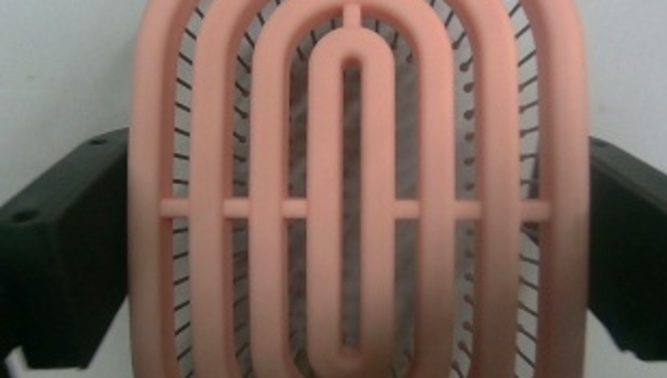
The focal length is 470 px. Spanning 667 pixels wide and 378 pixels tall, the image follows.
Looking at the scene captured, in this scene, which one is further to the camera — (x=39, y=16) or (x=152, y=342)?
(x=39, y=16)

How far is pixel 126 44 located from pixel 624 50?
0.119m

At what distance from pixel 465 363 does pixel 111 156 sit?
8.8 cm

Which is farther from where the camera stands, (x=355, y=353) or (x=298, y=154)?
(x=298, y=154)

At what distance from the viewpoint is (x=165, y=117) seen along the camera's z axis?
0.075m

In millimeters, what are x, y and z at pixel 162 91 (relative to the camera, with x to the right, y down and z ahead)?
(-28, -16, 75)

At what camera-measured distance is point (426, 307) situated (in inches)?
3.05

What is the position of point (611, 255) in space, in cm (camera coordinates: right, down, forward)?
(4.4, 1.1, 7.6)

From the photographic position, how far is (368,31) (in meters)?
0.078

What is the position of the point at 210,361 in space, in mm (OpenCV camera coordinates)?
(-21, 29, 78)

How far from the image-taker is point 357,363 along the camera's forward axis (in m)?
0.080

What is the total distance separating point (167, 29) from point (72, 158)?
0.091 ft

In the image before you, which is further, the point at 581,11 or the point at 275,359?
the point at 581,11

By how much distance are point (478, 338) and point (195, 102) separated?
5.9 cm

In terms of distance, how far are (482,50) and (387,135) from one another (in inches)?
0.81

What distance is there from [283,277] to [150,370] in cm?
2.6

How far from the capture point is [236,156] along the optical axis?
4.18 inches

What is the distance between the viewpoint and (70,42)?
10.8 centimetres

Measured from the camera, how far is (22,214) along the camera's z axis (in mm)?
61

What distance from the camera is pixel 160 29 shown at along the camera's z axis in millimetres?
74

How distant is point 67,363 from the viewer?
0.065 meters
